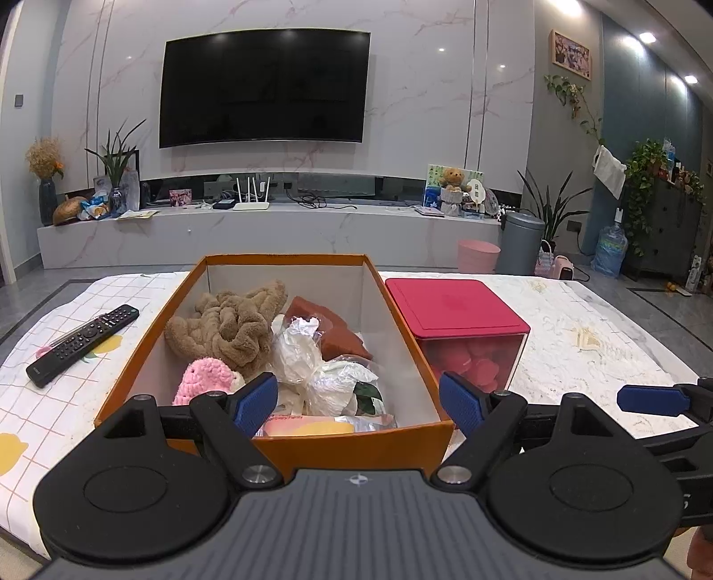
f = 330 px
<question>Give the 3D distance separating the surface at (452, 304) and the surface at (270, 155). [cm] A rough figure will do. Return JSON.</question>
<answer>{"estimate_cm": 178}</answer>
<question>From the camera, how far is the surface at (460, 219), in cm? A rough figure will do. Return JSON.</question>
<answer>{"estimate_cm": 187}</answer>
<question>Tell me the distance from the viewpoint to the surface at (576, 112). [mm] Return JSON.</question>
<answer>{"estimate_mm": 1840}</answer>
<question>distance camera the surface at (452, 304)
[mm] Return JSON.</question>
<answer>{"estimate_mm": 307}</answer>
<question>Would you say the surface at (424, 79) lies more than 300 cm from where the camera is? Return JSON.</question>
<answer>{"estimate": false}</answer>
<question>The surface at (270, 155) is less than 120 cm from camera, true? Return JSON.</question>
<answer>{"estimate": false}</answer>
